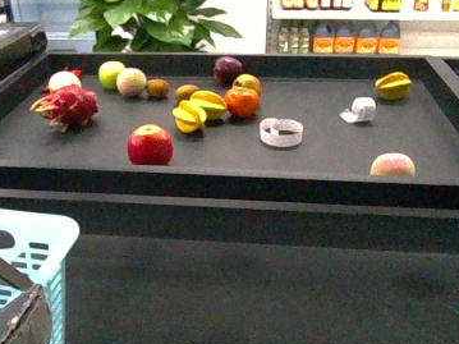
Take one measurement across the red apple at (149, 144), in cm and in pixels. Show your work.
Actual size ≈ 8.9 cm
Endpoints: (128, 144), (171, 144)
Apparent size = 171 − 128 = 43 px
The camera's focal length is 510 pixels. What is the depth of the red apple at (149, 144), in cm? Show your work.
Distance from the camera = focal length × actual size / apparent size = 510 × 8.9 / 43 = 105.6 cm
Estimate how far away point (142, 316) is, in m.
0.711
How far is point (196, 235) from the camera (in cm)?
84.9
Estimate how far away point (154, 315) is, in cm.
71.4
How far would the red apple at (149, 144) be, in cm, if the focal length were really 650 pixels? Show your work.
Distance from the camera = focal length × actual size / apparent size = 650 × 8.9 / 43 = 134.5 cm
